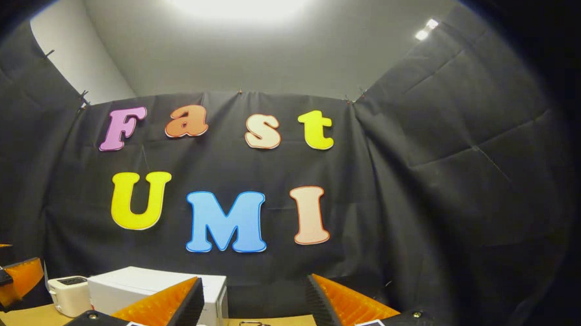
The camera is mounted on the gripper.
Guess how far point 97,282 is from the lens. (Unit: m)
About 0.287 m.
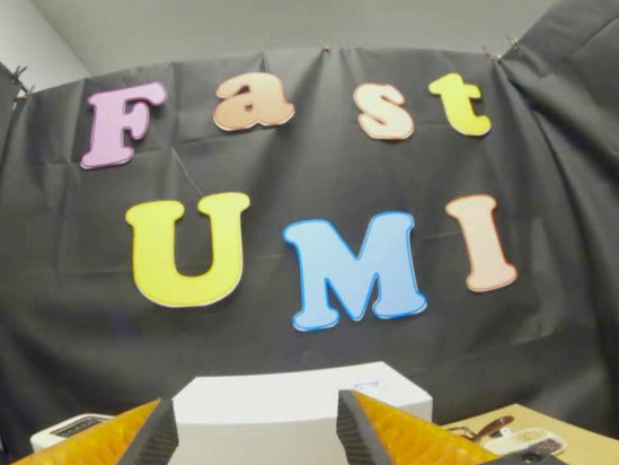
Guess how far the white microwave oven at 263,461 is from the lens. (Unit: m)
About 0.445 m.
